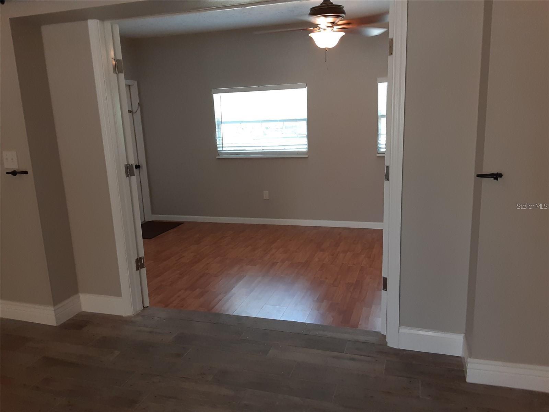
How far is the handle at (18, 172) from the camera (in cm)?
274.4
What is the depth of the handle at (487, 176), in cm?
193.3
